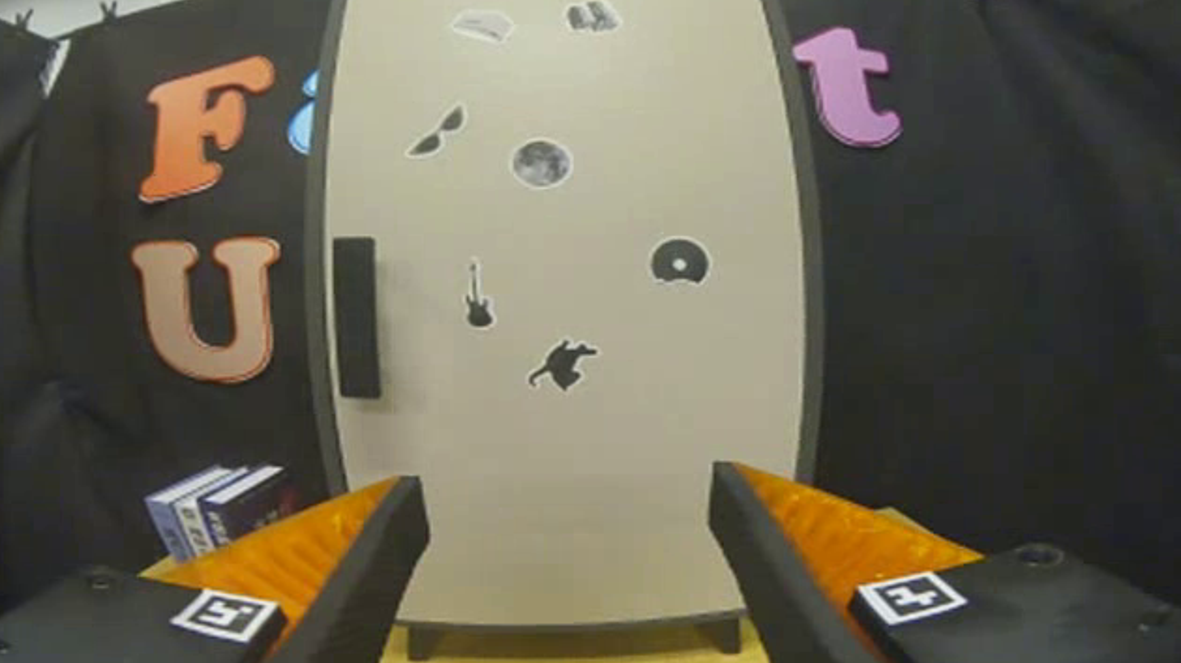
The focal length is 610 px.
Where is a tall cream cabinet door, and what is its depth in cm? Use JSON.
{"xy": [563, 287], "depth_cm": 48.1}
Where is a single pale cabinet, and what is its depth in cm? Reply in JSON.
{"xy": [563, 456], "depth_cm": 48.1}
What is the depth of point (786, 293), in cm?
47.8
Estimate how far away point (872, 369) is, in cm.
103.8
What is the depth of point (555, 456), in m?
0.482
